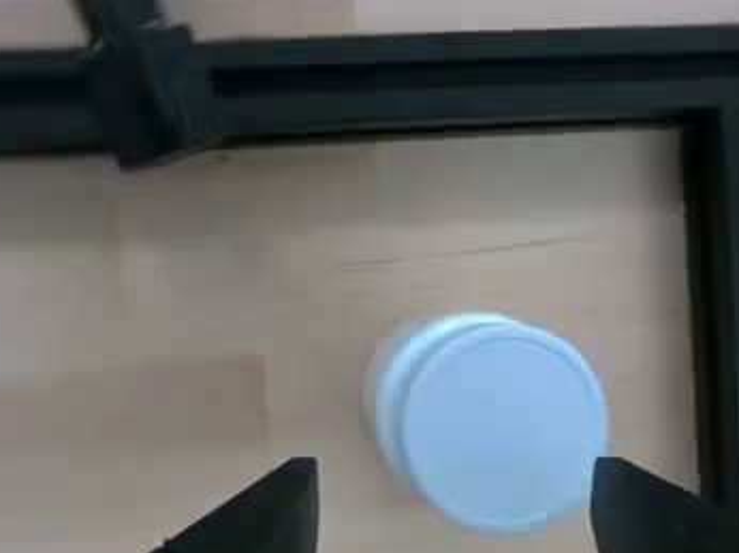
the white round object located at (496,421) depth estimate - 11.6 centimeters
